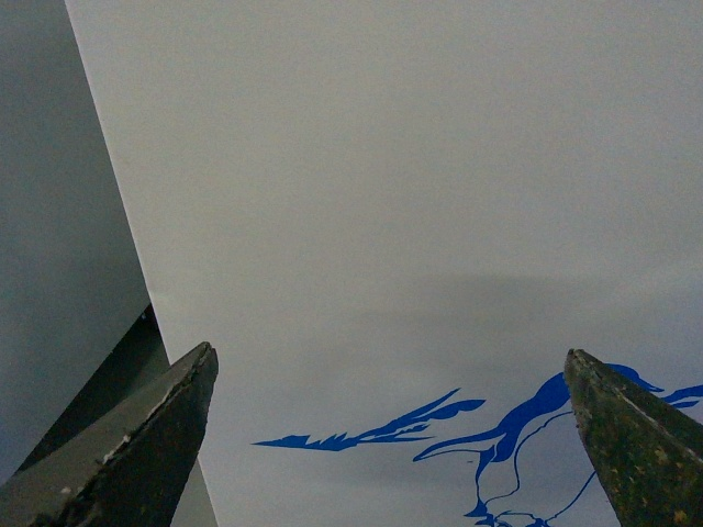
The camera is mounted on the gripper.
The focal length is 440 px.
Relative to the camera, pixel (483, 491) sits at a depth of 9.4 inches.
Pixel (482, 141) sits 6.0 inches from the camera.
Between pixel (488, 494) and pixel (135, 102), the nearer to the camera turns out to be pixel (135, 102).
Relative to the camera, pixel (635, 107) sits at a depth of 5.6 inches.
Looking through the camera, pixel (315, 370) is about 8.2 inches away.
